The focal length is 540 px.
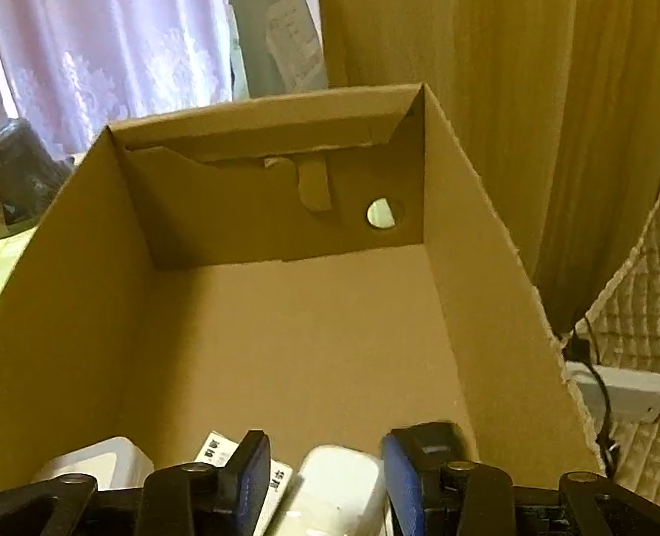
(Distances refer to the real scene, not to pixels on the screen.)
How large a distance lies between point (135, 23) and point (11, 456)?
1.34 m

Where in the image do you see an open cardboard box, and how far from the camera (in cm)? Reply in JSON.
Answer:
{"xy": [264, 114], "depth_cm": 33.0}

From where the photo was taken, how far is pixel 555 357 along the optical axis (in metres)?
0.15

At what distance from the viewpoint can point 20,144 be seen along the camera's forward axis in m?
0.47

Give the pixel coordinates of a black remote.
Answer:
(433, 442)

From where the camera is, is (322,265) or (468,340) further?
(322,265)

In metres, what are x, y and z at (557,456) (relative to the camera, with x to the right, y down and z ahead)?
(0.071, 0.057, 0.153)

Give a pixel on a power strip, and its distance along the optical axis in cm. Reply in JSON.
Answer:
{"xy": [617, 390], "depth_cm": 59.6}

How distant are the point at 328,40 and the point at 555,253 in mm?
469

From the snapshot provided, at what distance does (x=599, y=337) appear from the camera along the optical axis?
744 millimetres

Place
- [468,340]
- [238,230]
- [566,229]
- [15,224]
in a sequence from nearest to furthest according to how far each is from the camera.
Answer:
[468,340] → [238,230] → [15,224] → [566,229]

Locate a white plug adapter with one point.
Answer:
(94, 464)

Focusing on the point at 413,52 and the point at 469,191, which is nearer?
the point at 469,191

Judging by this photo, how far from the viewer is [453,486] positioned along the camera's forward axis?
10.0cm

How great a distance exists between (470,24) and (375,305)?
377 millimetres

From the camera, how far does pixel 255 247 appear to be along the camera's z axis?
0.40 m

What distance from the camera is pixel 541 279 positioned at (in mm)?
819

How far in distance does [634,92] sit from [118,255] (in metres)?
0.65

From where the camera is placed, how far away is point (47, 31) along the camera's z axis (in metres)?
1.23

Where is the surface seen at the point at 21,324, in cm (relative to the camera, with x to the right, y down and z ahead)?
(-13.8, 2.3, 21.9)

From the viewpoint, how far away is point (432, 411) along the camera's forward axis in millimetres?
298
